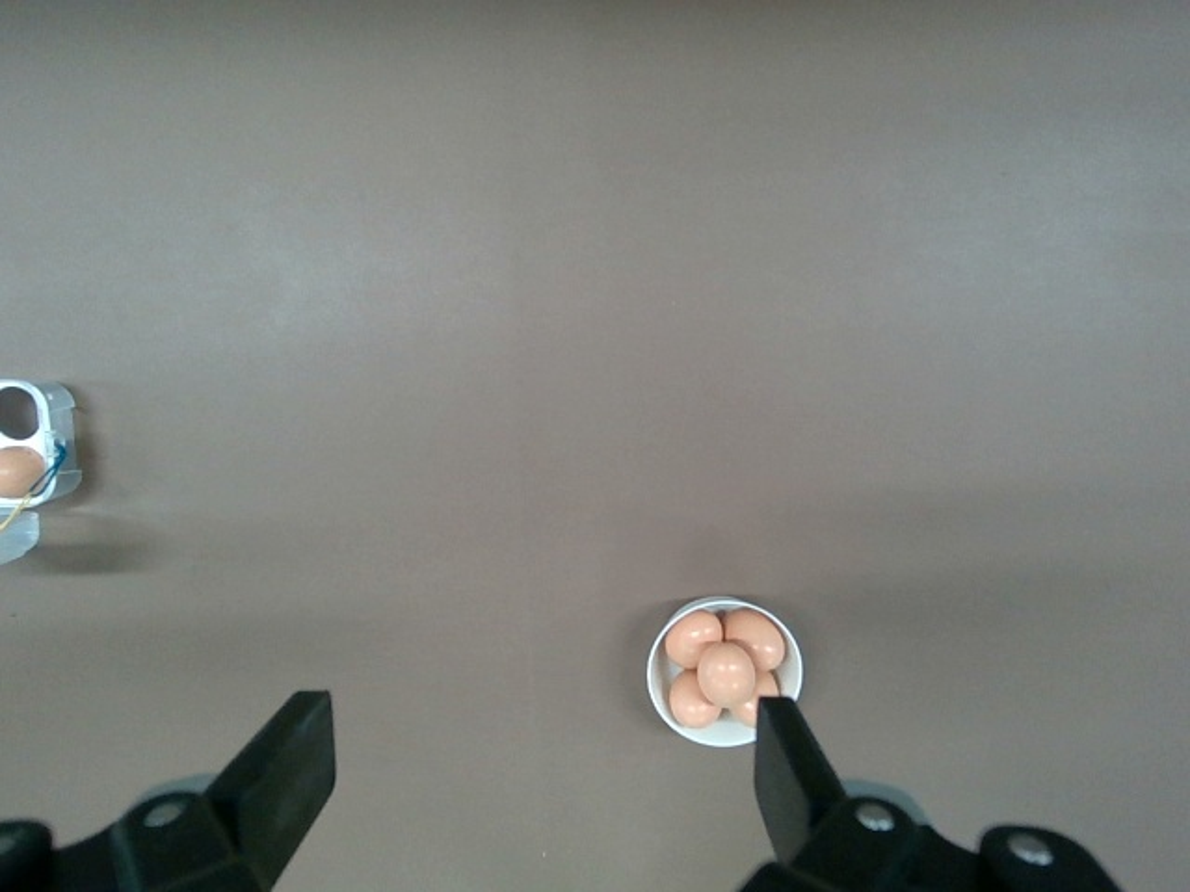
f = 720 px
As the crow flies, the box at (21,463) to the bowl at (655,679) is 51.4 centimetres.
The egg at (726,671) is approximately 4.1 centimetres in width.
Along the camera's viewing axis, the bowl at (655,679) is 56.0 centimetres out.
